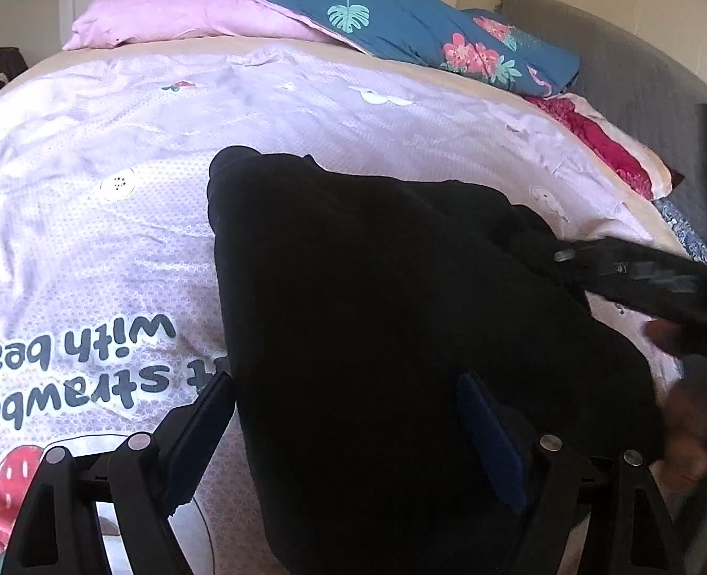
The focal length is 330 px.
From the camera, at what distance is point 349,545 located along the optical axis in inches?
3.31

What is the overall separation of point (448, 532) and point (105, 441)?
0.504 ft

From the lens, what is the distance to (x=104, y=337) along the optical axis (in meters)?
0.136

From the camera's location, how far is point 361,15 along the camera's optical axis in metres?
0.641

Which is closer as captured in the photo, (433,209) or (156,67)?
(433,209)

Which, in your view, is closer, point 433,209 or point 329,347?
point 329,347

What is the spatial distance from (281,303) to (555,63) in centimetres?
142.5

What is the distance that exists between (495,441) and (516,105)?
3.257 feet

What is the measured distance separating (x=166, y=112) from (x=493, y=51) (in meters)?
0.949

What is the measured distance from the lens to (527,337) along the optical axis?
140 millimetres

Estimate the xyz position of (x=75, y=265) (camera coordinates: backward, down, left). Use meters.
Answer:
(-0.153, -0.016, 0.180)

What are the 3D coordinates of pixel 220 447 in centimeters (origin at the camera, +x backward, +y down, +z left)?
(-12.4, 7.1, 5.9)

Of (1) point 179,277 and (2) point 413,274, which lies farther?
(1) point 179,277

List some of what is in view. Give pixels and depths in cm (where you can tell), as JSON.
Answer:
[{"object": "blue floral duvet", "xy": [397, 21], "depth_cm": 65.3}, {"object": "folded black garment", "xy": [397, 327], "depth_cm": 13.2}, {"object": "pale pink printed bed cover", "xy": [80, 221], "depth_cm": 17.1}, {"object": "grey headboard", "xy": [634, 79]}, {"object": "pink pillow", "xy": [175, 21]}]

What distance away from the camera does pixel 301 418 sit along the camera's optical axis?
0.106 metres

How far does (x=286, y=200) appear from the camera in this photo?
155mm

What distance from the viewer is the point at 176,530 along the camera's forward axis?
93 mm

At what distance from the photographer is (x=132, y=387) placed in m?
0.127
